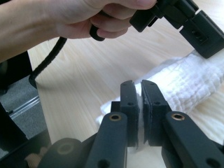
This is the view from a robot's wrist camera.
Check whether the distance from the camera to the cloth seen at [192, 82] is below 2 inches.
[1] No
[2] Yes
1
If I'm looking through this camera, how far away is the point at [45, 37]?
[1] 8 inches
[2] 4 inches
1
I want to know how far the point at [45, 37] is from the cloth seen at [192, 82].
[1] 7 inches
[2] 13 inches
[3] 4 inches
1
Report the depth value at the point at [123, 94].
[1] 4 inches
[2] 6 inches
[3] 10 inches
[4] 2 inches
1
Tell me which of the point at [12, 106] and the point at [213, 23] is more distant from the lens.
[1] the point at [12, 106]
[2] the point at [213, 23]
1
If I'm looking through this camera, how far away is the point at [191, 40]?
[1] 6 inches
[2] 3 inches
1
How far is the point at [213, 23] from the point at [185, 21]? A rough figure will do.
1 inch.
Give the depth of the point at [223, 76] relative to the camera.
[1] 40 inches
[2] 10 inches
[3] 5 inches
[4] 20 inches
3
